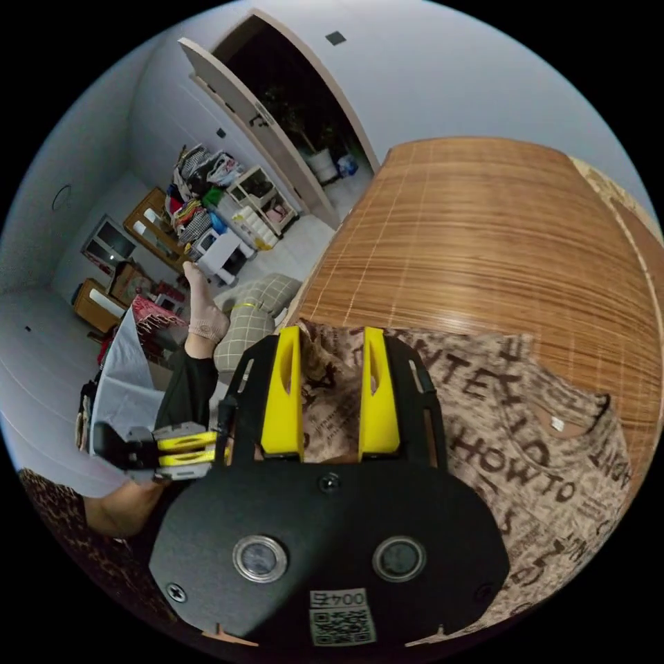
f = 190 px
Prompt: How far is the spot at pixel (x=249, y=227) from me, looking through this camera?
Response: 68.8 inches

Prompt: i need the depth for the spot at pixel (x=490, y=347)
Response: 6.6 inches

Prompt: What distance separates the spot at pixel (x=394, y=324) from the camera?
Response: 10.2 inches

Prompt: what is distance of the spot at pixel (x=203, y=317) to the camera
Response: 18.9 inches

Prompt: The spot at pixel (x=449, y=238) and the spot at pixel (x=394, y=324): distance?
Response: 7.7 inches

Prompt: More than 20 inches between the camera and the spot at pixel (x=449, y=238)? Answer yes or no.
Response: no

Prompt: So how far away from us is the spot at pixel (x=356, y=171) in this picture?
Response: 86.1 inches

